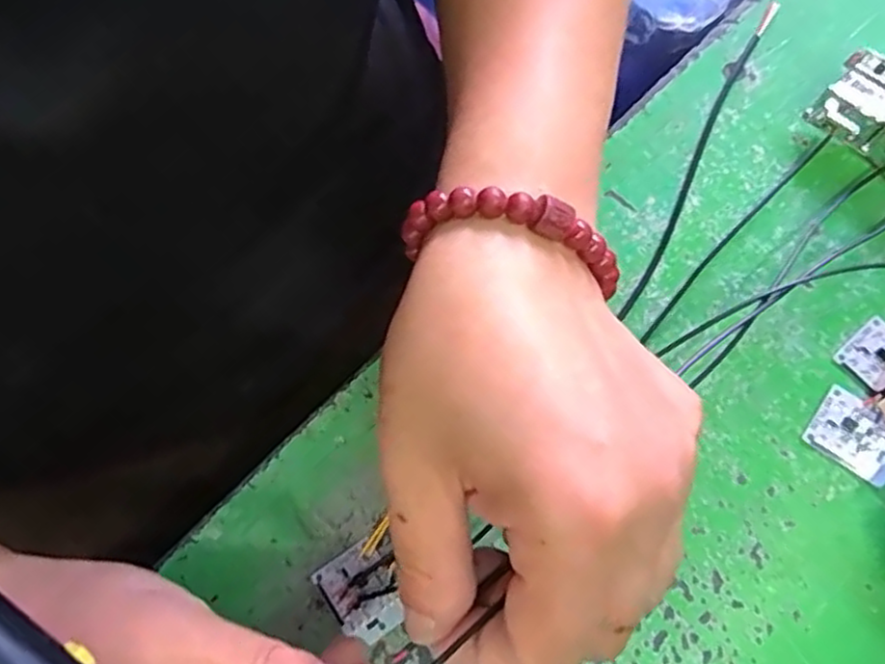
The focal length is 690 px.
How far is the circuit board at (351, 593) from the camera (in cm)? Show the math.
Edges: (344, 550), (393, 630)
True size ~ 3.4 cm
Apparent size = sqrt((393 - 344)**2 + (630 - 550)**2) = 94 px
Distance from the camera = focal length * true size / apparent size = 690 * 3.4 / 94 = 25.0 cm
